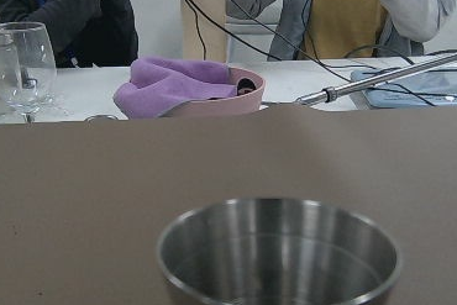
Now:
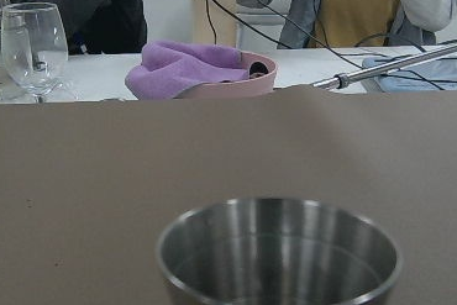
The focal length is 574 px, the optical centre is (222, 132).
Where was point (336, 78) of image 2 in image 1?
[324, 92]
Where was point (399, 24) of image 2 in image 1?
[387, 35]
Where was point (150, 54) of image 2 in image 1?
[138, 71]
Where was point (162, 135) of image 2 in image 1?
[148, 156]
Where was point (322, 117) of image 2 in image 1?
[308, 136]
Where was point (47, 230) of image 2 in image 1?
[32, 257]
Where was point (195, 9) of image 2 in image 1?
[185, 21]
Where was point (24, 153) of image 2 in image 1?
[10, 176]
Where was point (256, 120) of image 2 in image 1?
[242, 140]
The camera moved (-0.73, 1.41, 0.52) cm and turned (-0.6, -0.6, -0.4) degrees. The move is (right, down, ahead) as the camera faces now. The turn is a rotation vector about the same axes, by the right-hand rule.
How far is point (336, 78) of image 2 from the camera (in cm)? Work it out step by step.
Match in image 1: (324, 92)
Lens distortion: small
Corrected for the turn = (324, 92) rotated by (0.6, 0.6, 0.4) degrees = (331, 87)
Shift in y = 87 − 78 = 9 px, too small to triangulate
Depth ≈ 94.7 cm
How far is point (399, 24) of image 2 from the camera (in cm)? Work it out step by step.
Match in image 1: (387, 35)
Lens distortion: small
Corrected for the turn = (387, 35) rotated by (0.6, 0.6, 0.4) degrees = (395, 30)
Shift in y = 30 − 24 = 6 px, too small to triangulate
Depth ≈ 136.1 cm
